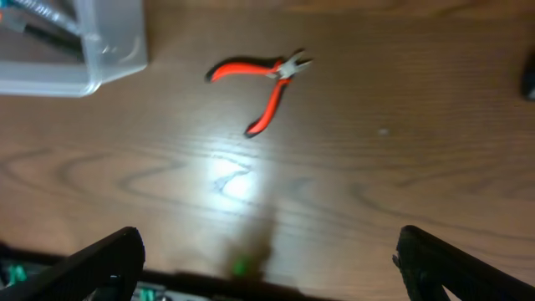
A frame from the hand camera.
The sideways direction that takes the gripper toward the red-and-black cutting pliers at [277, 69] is right.
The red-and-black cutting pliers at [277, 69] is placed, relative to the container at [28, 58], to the right in this shot.
